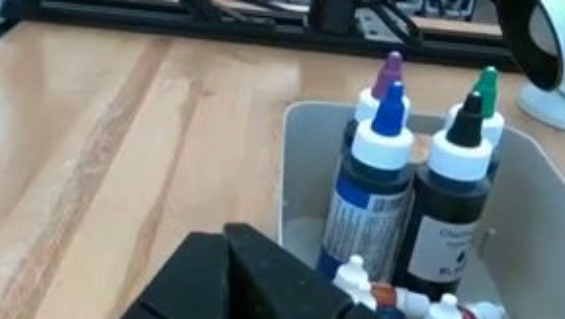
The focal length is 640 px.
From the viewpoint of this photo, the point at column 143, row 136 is 0.49 m away.
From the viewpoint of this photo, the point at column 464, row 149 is 0.32 m away.
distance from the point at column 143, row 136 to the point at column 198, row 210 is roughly 0.11 m
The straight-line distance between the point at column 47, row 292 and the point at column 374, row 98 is 0.21 m.
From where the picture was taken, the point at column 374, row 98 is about 0.36 m away.
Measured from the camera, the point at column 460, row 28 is 0.80 m away.
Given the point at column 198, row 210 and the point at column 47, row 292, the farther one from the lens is the point at column 198, row 210.
